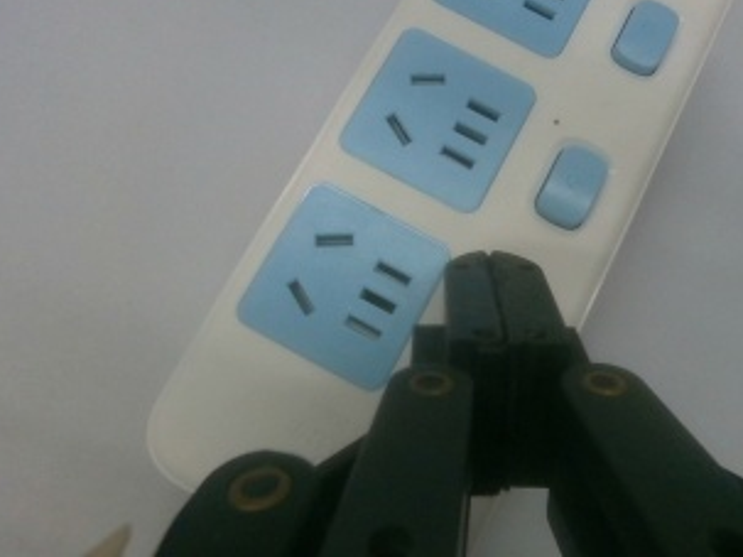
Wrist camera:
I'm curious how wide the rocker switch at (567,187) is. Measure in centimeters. ~1.2 centimeters
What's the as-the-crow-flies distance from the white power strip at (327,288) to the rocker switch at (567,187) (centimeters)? ~5.6 centimeters
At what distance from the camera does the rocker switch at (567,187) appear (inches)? ~4.5 inches
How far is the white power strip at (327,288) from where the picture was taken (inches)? ~4.3 inches
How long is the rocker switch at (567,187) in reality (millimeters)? ~18 millimeters
